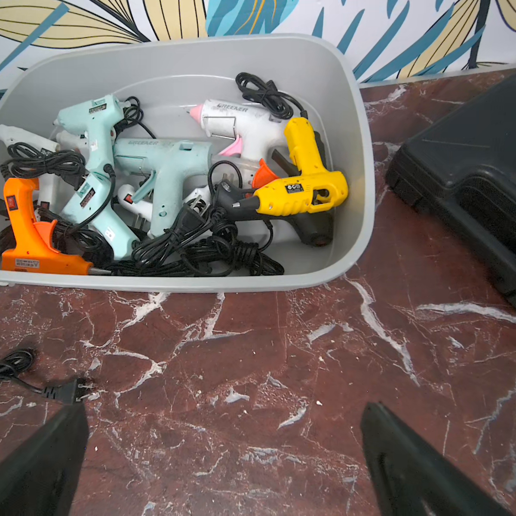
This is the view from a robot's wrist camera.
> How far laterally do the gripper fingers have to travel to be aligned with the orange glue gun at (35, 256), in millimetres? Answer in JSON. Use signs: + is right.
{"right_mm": -217}
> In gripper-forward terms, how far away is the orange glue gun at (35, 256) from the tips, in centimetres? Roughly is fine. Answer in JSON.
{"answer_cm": 23}
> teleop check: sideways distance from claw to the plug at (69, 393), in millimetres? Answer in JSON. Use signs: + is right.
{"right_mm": -165}
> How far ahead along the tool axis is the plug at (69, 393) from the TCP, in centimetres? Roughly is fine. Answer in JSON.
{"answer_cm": 15}
